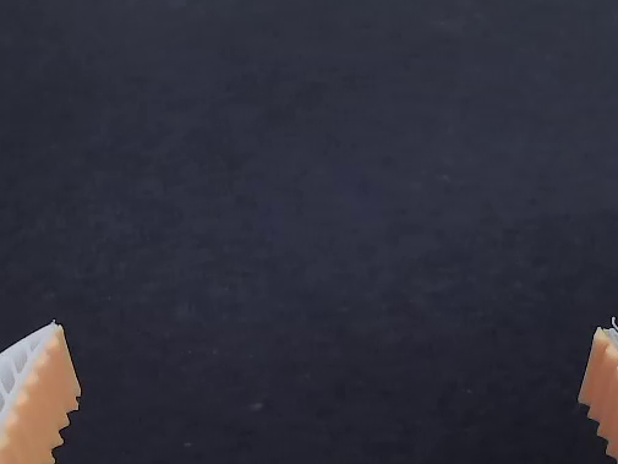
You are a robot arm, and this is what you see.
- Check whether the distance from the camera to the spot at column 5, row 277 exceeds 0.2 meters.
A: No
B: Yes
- B
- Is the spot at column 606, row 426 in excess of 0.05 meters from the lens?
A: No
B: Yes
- B
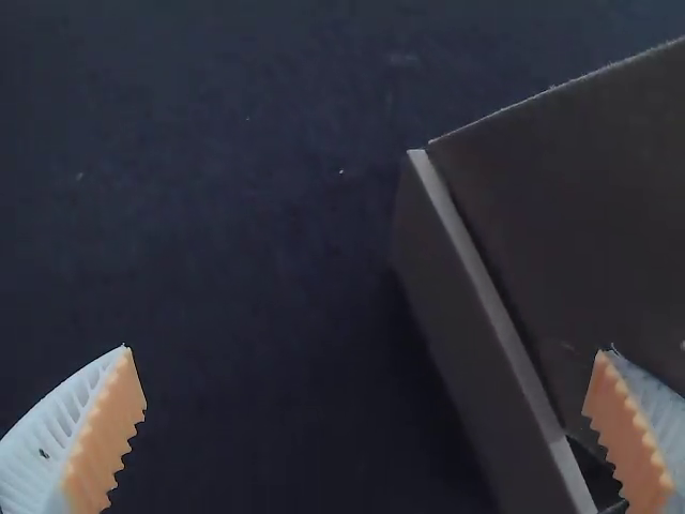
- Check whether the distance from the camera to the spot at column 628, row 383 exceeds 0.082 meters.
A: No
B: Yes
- B
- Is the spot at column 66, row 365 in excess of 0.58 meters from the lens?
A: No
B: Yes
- A
